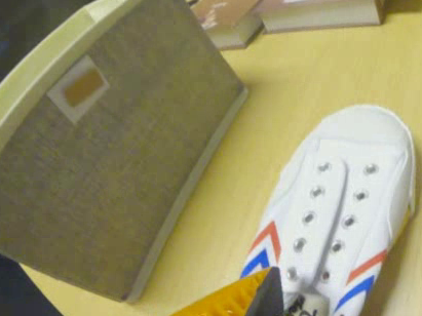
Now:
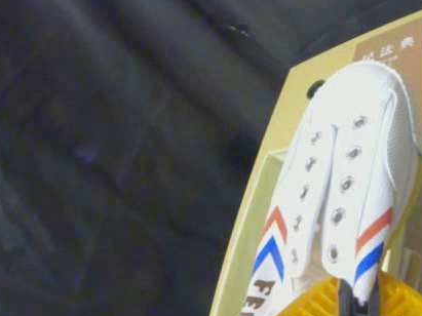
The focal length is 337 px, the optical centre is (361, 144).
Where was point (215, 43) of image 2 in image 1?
out of view
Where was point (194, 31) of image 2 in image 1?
out of view
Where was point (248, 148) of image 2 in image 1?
hidden
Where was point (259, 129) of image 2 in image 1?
hidden
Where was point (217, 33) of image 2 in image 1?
out of view
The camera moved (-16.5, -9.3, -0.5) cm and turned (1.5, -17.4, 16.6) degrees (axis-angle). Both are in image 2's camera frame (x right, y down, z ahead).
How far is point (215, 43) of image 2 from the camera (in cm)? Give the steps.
Same point in image 1: out of view, so can't triangulate
Estimated depth ~ 87.0 cm
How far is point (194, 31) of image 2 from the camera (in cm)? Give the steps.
Same point in image 1: out of view, so can't triangulate
Estimated depth ~ 82.7 cm
